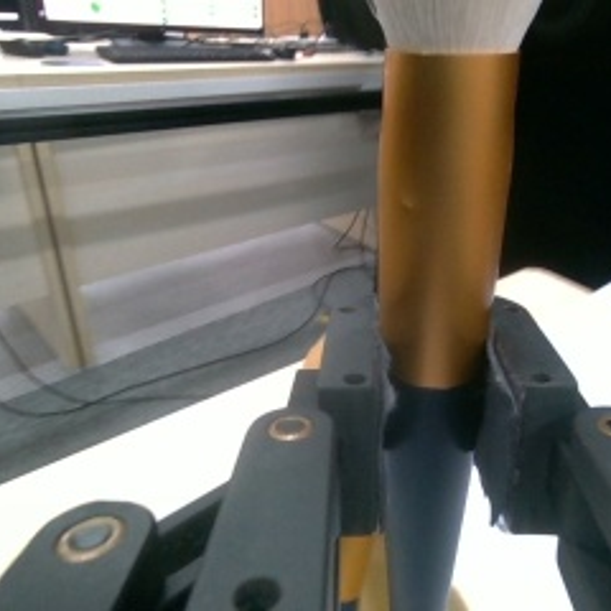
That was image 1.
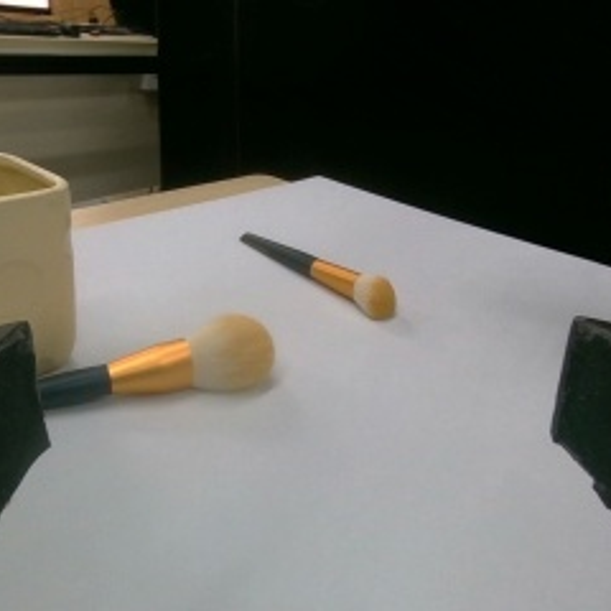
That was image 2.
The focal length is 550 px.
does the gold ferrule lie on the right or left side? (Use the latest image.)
left
